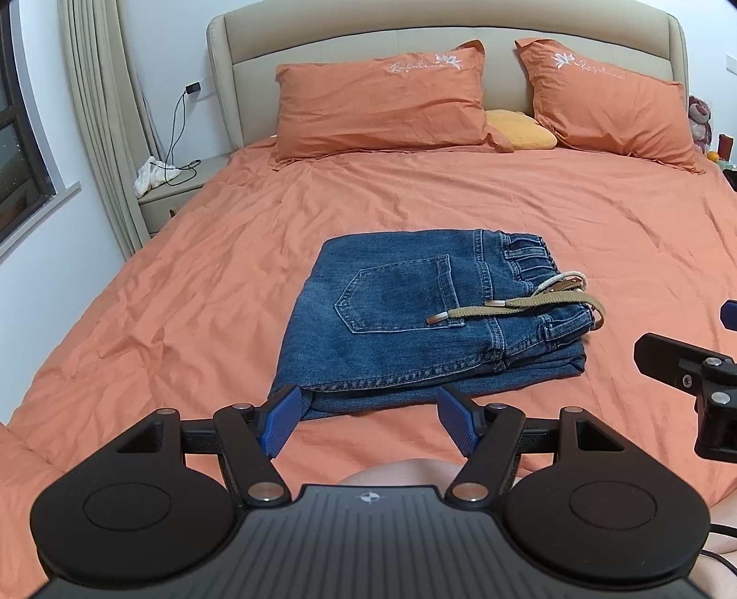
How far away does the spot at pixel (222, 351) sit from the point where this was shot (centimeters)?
Close to 43.6cm.
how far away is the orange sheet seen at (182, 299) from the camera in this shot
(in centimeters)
The depth is 53.5cm.
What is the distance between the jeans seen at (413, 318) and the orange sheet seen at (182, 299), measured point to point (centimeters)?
It's about 40.6cm.
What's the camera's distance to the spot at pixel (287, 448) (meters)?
0.322m from the camera.
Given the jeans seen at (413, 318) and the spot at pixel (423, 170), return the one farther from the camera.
It's the spot at pixel (423, 170).
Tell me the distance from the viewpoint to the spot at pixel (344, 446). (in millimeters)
I'd estimate 318mm.
